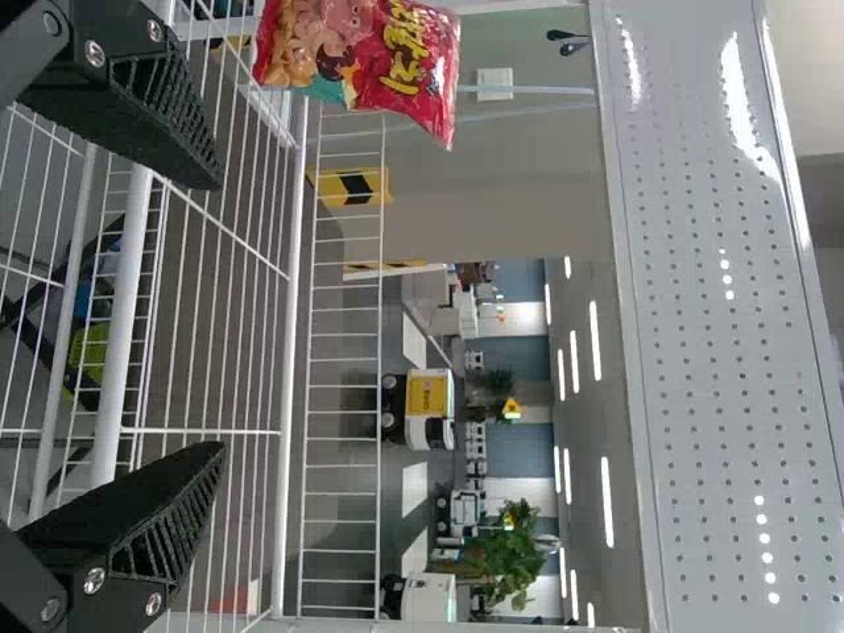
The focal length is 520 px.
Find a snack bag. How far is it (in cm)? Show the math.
Location: (356, 53)
Opposite edges: (258, 27), (457, 82)
Span in pixels = √((457 − 258)² + (82 − 27)²) = 206 px
True span ≈ 21.6 cm
Depth = focal length × true span ÷ span in pixels = 520 × 21.6 ÷ 206 = 54.5 cm
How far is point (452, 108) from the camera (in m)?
0.596
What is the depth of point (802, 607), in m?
0.433
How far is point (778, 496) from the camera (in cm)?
45.5
